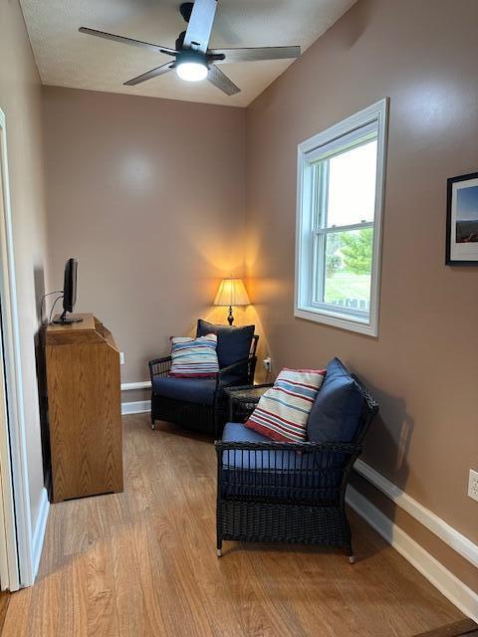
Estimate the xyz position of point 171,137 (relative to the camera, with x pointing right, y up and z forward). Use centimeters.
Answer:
(-61, 165, 402)

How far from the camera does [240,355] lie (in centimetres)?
381

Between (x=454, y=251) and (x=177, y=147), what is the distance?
9.64ft

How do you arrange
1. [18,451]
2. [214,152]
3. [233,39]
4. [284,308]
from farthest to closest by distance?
[214,152] > [284,308] > [233,39] > [18,451]

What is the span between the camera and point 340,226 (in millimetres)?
2914

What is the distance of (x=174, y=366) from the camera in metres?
3.70

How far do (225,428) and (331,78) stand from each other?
2.25 meters

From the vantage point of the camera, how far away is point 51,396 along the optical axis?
259 cm

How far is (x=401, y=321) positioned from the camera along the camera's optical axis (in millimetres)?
2205

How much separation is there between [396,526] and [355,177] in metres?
2.02

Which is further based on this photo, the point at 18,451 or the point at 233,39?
the point at 233,39

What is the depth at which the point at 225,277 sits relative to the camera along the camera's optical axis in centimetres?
435

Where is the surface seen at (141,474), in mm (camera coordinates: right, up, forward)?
(-660, -1060, 2990)

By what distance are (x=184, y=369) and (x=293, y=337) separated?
95 centimetres

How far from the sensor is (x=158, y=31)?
278 cm

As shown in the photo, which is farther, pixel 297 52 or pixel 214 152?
pixel 214 152

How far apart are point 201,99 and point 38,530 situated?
11.7 ft

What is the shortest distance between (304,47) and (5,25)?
6.06 ft

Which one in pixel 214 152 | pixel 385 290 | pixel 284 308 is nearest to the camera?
pixel 385 290

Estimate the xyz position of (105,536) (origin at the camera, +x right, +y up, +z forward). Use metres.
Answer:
(-0.71, -1.15, 2.32)

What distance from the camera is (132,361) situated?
412cm

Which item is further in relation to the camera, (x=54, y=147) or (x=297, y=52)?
(x=54, y=147)

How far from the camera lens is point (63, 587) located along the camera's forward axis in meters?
1.97
